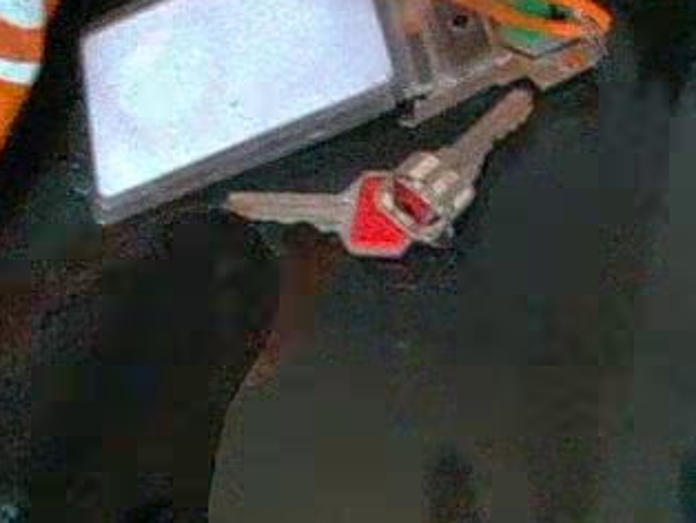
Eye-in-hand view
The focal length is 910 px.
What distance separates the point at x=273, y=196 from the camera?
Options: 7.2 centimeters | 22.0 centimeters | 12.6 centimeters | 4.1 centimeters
22.0 centimeters
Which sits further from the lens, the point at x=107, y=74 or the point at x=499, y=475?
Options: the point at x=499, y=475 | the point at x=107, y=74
the point at x=107, y=74
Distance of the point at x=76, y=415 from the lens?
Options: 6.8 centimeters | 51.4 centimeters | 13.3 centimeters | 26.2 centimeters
6.8 centimeters
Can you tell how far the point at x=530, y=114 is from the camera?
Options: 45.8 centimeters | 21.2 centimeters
21.2 centimeters
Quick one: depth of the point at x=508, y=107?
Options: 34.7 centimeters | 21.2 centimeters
21.2 centimeters
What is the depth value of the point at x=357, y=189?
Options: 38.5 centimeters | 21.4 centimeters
21.4 centimeters
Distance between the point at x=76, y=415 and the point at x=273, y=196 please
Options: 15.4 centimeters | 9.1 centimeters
15.4 centimeters
